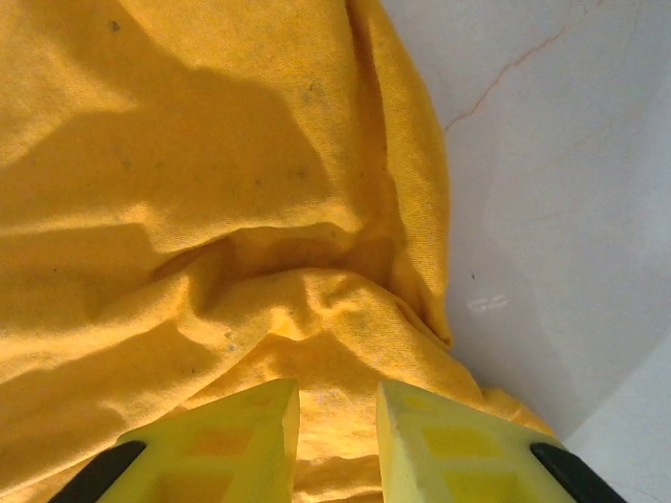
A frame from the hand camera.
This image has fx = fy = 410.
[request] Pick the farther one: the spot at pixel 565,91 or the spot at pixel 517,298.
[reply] The spot at pixel 517,298.
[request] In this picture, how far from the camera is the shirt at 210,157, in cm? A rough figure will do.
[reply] About 15 centimetres.
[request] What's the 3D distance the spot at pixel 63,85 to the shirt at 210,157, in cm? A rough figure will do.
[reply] About 6 centimetres.
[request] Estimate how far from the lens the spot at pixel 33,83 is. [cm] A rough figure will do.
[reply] About 14 centimetres.
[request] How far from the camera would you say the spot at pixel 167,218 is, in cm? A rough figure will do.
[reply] About 15 centimetres.
